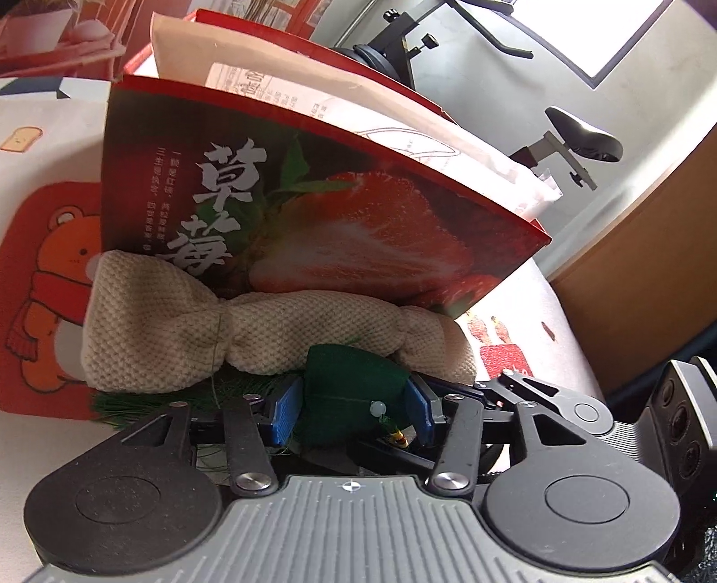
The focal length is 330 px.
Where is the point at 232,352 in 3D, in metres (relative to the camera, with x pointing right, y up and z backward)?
(-0.064, -0.026, -0.168)

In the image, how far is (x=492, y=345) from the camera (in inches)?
13.47

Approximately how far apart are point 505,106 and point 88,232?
1247 millimetres

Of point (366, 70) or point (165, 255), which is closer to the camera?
point (165, 255)

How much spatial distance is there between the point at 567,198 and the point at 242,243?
118.5 cm

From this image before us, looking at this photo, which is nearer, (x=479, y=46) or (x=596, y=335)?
(x=596, y=335)

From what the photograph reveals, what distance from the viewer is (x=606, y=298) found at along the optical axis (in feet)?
1.671

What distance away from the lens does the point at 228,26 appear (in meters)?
0.217

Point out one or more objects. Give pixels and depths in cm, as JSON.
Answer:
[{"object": "beige roll", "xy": [251, 332], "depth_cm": 17.3}, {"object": "box", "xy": [314, 215], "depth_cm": 16.6}, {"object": "green pouch", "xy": [354, 395], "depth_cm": 15.2}]

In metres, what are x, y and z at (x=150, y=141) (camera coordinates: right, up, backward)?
(-0.081, 0.065, -0.105)

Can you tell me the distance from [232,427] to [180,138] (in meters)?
0.109

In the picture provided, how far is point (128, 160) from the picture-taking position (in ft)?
0.354

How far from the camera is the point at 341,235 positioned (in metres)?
0.184

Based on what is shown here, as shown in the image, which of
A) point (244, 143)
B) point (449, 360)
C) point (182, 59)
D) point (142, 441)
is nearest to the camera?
point (142, 441)

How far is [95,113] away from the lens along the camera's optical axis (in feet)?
0.755

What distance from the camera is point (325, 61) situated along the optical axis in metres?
0.278

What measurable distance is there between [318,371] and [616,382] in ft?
2.266

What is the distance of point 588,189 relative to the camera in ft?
2.957
